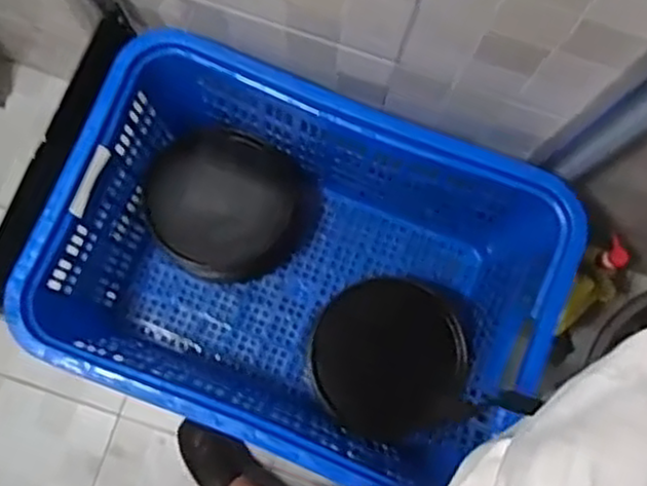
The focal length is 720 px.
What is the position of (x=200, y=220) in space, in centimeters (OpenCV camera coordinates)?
(-19.7, -3.6, 114.9)

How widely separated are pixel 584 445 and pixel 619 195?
2.419ft

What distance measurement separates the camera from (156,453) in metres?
1.34

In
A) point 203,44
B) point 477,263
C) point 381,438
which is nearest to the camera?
point 203,44

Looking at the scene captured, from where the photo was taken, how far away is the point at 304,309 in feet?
4.08

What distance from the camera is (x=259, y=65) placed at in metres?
0.96

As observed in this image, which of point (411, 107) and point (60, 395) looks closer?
point (411, 107)

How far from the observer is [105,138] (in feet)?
3.15

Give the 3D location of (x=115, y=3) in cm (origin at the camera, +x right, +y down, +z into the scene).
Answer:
(-26.7, -30.7, 91.3)

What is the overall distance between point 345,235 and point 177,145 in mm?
321

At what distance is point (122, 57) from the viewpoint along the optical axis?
3.067ft

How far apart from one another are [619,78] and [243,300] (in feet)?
2.32

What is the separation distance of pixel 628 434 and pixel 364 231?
0.88m

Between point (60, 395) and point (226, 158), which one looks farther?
point (60, 395)

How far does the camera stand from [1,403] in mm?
1331

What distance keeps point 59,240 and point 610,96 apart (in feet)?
2.28

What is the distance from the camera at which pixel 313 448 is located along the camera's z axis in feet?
2.91

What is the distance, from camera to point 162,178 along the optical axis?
1.14m

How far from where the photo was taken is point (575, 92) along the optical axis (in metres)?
0.82

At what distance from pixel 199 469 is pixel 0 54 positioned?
903 mm

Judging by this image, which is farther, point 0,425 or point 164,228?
point 0,425

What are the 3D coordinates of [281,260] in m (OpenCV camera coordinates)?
(-0.071, 0.030, 1.231)

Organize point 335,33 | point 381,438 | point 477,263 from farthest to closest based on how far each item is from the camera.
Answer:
point 477,263
point 381,438
point 335,33
